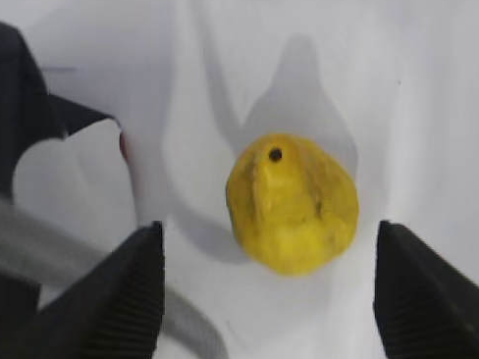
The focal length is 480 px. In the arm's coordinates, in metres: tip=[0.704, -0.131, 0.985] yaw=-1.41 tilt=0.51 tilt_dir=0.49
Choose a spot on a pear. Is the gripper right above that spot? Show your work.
Pear: pixel (291, 201)
Spot straight below the gripper: (300, 222)
Offset right in the image: about -0.003 m
Offset up in the image: about 0.010 m
Image right, in the arm's axes = (cos(yaw), sin(yaw)) = (cos(-1.41), sin(-1.41)) = (0.160, -0.987)
Image up, in the arm's axes = (-sin(yaw), cos(yaw)) = (0.987, 0.160)
Move = offset right * image right + offset up * image up = -0.003 * (0.160, -0.987) + 0.010 * (0.987, 0.160) = (0.009, 0.005) m
Goal = tip + move = (0.704, -0.131) + (0.009, 0.005) = (0.713, -0.126) m
Distance to move = sqrt(0.009^2 + 0.005^2) = 0.010 m
Lined up (within 0.02 m)? 0.010 < 0.02, so yes
